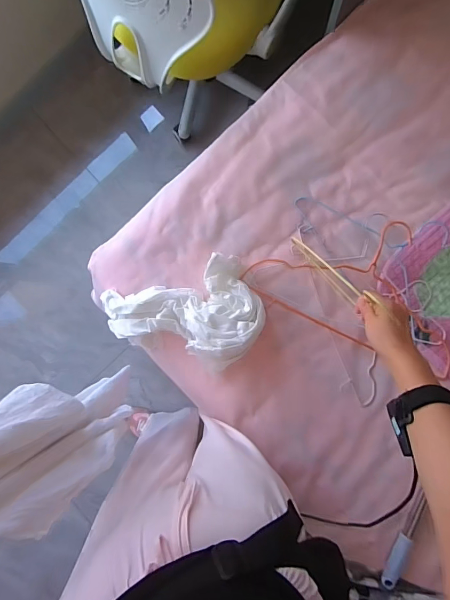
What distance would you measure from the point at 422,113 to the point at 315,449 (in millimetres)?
694

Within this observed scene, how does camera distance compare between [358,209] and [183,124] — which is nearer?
[358,209]

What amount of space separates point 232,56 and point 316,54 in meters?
0.253

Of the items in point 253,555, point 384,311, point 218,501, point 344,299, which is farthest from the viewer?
point 344,299

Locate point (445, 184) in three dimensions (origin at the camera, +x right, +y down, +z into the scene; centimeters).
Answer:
(43.1, -22.7, 76.6)

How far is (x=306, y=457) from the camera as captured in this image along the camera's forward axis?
782 millimetres

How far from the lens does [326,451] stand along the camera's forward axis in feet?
2.581

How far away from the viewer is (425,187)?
0.773m

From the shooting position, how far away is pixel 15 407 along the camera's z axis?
0.511 m

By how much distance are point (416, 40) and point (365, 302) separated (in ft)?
1.840

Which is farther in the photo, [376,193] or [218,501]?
[376,193]

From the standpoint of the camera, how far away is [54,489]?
1.509 ft

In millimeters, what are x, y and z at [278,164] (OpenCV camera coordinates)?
(106, -276, 779)

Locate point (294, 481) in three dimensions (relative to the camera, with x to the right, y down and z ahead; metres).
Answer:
(0.137, 0.361, 0.784)

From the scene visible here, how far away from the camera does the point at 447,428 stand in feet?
1.341

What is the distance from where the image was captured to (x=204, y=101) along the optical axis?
1.213 meters

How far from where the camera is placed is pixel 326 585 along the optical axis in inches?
16.46

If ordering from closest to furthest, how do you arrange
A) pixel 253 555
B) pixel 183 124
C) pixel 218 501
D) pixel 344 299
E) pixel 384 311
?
pixel 253 555 → pixel 218 501 → pixel 384 311 → pixel 344 299 → pixel 183 124

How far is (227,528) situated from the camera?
1.363 feet

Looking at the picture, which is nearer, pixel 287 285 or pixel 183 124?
pixel 287 285

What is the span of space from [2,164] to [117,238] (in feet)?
2.617

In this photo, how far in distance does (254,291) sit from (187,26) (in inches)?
21.37

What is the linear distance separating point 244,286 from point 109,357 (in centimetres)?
69.2
